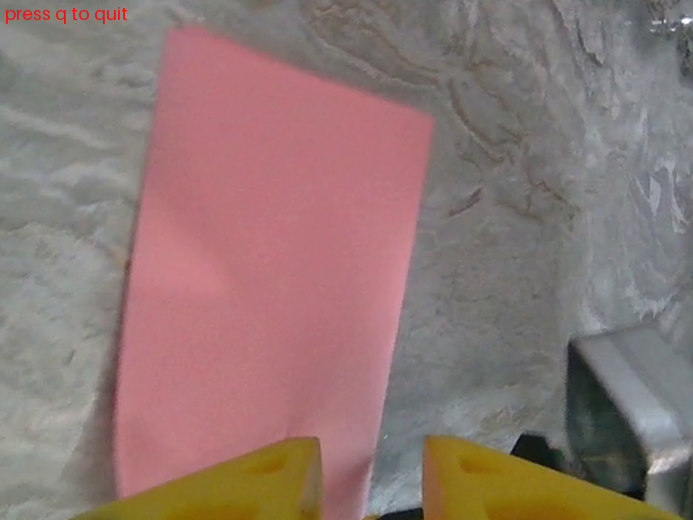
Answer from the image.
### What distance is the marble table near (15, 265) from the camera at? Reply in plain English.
Measured from the camera, the marble table near (15, 265) is 121 millimeters away.

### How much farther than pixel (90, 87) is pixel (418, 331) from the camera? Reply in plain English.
In this image, pixel (418, 331) is behind pixel (90, 87) by roughly 105 millimeters.

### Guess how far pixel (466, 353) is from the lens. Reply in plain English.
Pixel (466, 353) sits 259 millimeters from the camera.

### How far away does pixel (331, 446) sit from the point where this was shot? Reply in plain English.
Pixel (331, 446) appears at a camera distance of 203 millimeters.

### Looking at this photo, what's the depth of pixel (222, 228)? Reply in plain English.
From the lens, pixel (222, 228) is about 153 millimeters away.

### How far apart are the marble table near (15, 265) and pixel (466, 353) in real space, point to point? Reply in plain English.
Straight-line distance, the marble table near (15, 265) to pixel (466, 353): 189 millimeters.

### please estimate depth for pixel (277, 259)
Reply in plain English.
The scene depth at pixel (277, 259) is 169 millimeters.

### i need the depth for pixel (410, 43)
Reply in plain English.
Pixel (410, 43) sits 190 millimeters from the camera.

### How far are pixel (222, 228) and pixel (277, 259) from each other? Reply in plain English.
In the real scene, pixel (222, 228) and pixel (277, 259) are separated by 22 millimeters, point to point.

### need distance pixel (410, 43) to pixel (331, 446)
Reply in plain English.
The straight-line distance between pixel (410, 43) and pixel (331, 446) is 140 millimeters.

